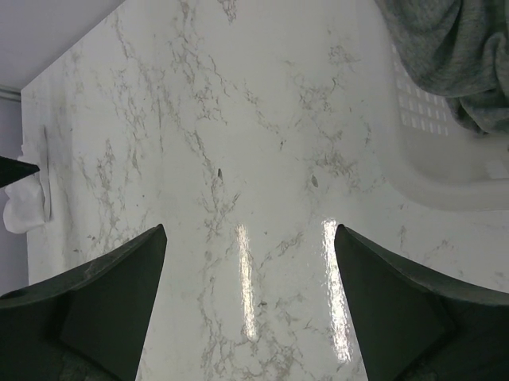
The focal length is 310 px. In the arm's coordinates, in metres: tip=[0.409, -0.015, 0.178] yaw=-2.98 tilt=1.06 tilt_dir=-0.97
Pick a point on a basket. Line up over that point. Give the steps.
Basket: at (445, 178)
Spot straight below the gripper: (359, 219)
Gap right in the image ≈ 0.076 m
Gap up in the image ≈ 0.027 m
Image right, in the arm's axes = (cos(yaw), sin(yaw)) = (cos(-2.98), sin(-2.98)) = (-0.987, -0.161)
Image up, in the arm's axes = (-sin(yaw), cos(yaw)) = (0.161, -0.987)
Move = gap right · image right + gap up · image up = 0.076 · (-0.987, -0.161) + 0.027 · (0.161, -0.987) = (-0.071, -0.039) m
New position = tip + move = (0.409, -0.015) + (-0.071, -0.039) = (0.338, -0.054) m
Distance to move = √((-0.071)² + (-0.039)²) = 0.081 m
Lined up to begin with (within 0.02 m)? 0.081 ≥ 0.02, so no
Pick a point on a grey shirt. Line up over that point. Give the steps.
Grey shirt: at (445, 55)
Spot straight below the gripper: (359, 219)
Gap right in the image ≈ 0.077 m
Gap up in the image ≈ 0.098 m
Image right, in the arm's axes = (cos(yaw), sin(yaw)) = (cos(-2.98), sin(-2.98)) = (-0.987, -0.161)
Image up, in the arm's axes = (-sin(yaw), cos(yaw)) = (0.161, -0.987)
Move = gap right · image right + gap up · image up = 0.077 · (-0.987, -0.161) + 0.098 · (0.161, -0.987) = (-0.060, -0.109) m
New position = tip + move = (0.409, -0.015) + (-0.060, -0.109) = (0.349, -0.124) m
Distance to move = √((-0.060)² + (-0.109)²) = 0.124 m
Lined up to begin with (within 0.02 m)? 0.124 ≥ 0.02, so no
